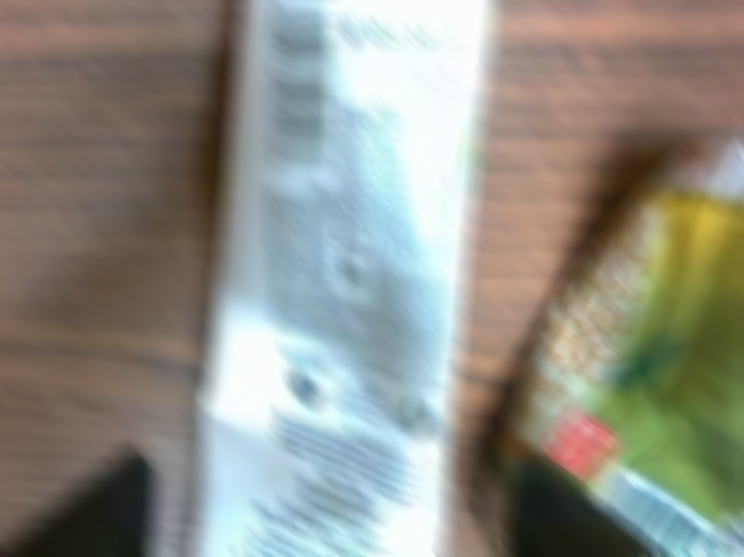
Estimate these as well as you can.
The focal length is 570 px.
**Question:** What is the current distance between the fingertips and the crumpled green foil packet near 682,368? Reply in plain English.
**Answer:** I'd put it at 86 mm.

